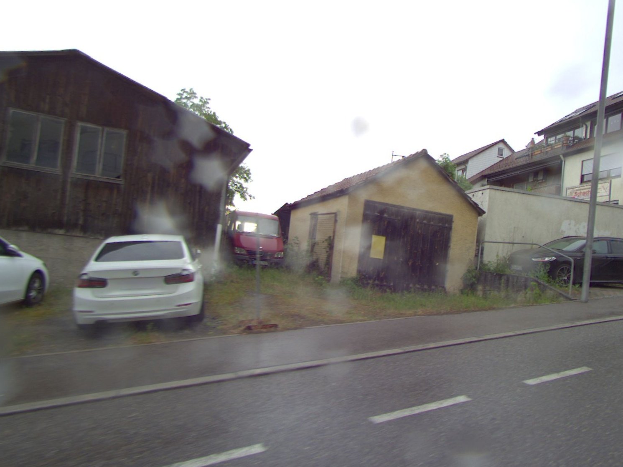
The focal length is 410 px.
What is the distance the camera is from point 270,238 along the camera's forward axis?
47.5ft

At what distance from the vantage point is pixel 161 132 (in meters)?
10.6

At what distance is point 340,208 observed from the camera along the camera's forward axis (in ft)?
38.3

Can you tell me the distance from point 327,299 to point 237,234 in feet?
18.5

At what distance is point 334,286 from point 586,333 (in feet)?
19.7

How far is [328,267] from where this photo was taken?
39.4ft

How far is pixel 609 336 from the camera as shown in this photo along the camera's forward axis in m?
6.14

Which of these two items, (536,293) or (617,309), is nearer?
(617,309)

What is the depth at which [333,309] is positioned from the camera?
8078 millimetres

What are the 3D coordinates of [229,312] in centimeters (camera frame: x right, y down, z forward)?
(-146, 136, 745)

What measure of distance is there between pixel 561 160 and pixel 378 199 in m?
19.8

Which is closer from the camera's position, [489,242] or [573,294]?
[573,294]

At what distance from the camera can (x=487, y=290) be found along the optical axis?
39.0ft

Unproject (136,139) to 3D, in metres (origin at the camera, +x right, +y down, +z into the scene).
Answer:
(-4.23, -2.19, 10.39)

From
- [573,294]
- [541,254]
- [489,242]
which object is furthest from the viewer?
[489,242]

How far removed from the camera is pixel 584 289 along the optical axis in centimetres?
922

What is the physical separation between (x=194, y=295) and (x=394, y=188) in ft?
24.5

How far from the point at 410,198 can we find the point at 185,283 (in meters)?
7.87

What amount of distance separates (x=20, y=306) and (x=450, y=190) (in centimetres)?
1107

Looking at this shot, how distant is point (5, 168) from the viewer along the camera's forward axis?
9.57 metres

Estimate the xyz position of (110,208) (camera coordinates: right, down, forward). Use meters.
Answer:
(-4.77, -0.58, 10.23)

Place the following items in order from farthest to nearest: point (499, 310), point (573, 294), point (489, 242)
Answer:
1. point (489, 242)
2. point (573, 294)
3. point (499, 310)
